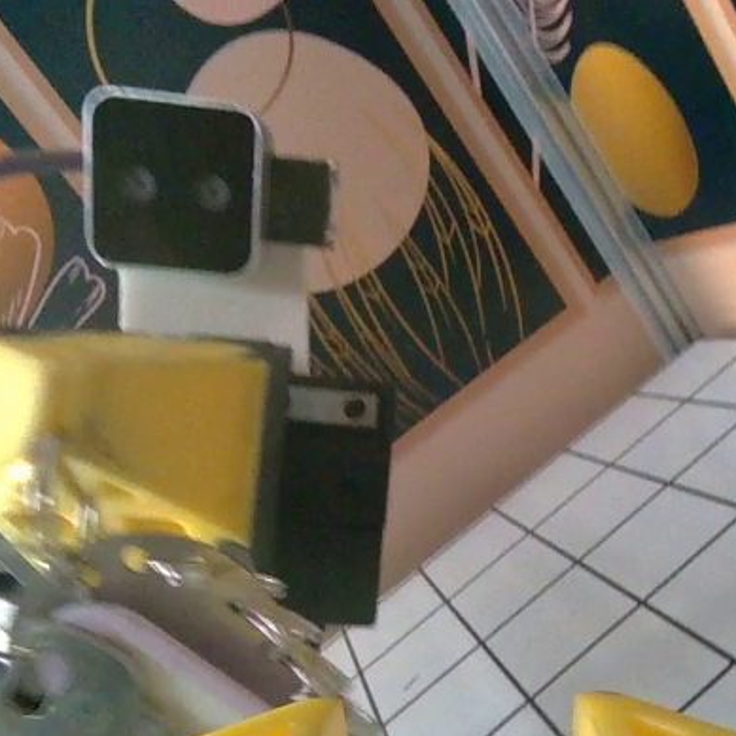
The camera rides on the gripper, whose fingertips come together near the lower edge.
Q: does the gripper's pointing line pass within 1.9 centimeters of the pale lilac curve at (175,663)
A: No
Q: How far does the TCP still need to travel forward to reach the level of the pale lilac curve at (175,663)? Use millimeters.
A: 15
